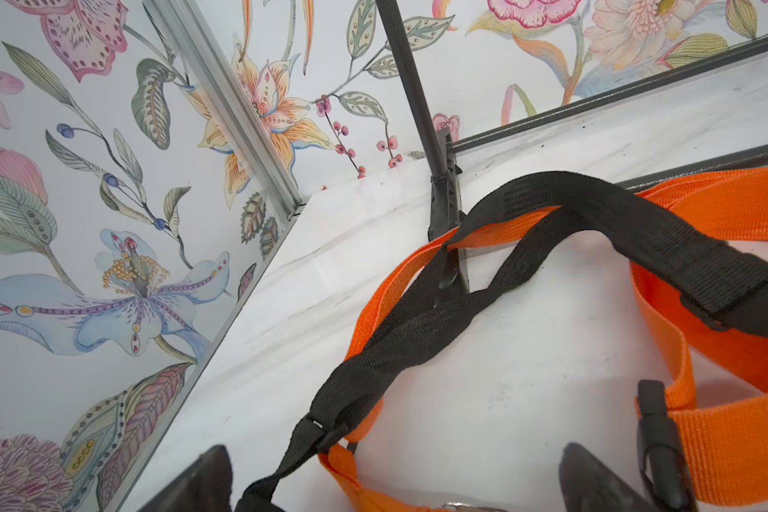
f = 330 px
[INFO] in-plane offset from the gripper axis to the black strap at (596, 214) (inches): right 4.5, up 1.3
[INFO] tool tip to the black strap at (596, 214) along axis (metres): 0.122
